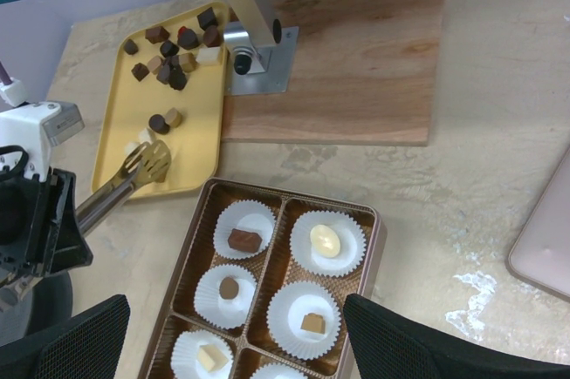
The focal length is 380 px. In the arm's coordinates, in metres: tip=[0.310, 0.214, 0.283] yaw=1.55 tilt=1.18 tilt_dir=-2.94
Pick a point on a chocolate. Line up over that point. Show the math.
Chocolate: pixel (244, 241)
Where the gripper would land: (365, 335)
Offset right in the image ≈ -0.117 m
Offset up in the image ≈ 0.107 m
Image right, in the arm's axes = (cos(yaw), sin(yaw)) = (cos(1.55), sin(1.55)) = (0.021, 1.000)
Image up, in the arm's axes = (-sin(yaw), cos(yaw)) = (-1.000, 0.021)
Move = offset right × image right + offset up × image up = -0.117 × (0.021, 1.000) + 0.107 × (-1.000, 0.021) = (-0.109, -0.115) m
New position = tip + move = (0.310, 0.214) + (-0.109, -0.115) = (0.201, 0.099) m
Length of the move = √((-0.109)² + (-0.115)²) = 0.158 m
Already lined up (within 0.02 m)? 0.158 ≥ 0.02, so no
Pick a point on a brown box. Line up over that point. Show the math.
Brown box: pixel (257, 350)
Where the gripper would land: (365, 335)
Offset right in the image ≈ -0.095 m
Offset up in the image ≈ -0.012 m
Image right, in the arm's axes = (cos(yaw), sin(yaw)) = (cos(1.55), sin(1.55)) = (0.021, 1.000)
Image up, in the arm's axes = (-sin(yaw), cos(yaw)) = (-1.000, 0.021)
Move = offset right × image right + offset up × image up = -0.095 × (0.021, 1.000) + (-0.012) × (-1.000, 0.021) = (0.010, -0.095) m
New position = tip + move = (0.310, 0.214) + (0.010, -0.095) = (0.320, 0.119) m
Length of the move = √(0.010² + (-0.095)²) = 0.096 m
Already lined up (within 0.02 m)? 0.096 ≥ 0.02, so no
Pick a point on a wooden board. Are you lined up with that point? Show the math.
Wooden board: pixel (357, 99)
Where the gripper would land: (365, 335)
Offset right in the image ≈ 0.028 m, ignoring height (the point only appears left of the landing spot because of the viewpoint)
Offset up in the image ≈ 0.258 m
Image right, in the arm's axes = (cos(yaw), sin(yaw)) = (cos(1.55), sin(1.55)) = (0.021, 1.000)
Image up, in the arm's axes = (-sin(yaw), cos(yaw)) = (-1.000, 0.021)
Move = offset right × image right + offset up × image up = 0.028 × (0.021, 1.000) + 0.258 × (-1.000, 0.021) = (-0.257, 0.033) m
New position = tip + move = (0.310, 0.214) + (-0.257, 0.033) = (0.053, 0.247) m
Length of the move = √((-0.257)² + 0.033²) = 0.259 m
Lined up (within 0.02 m)? 0.259 ≥ 0.02, so no
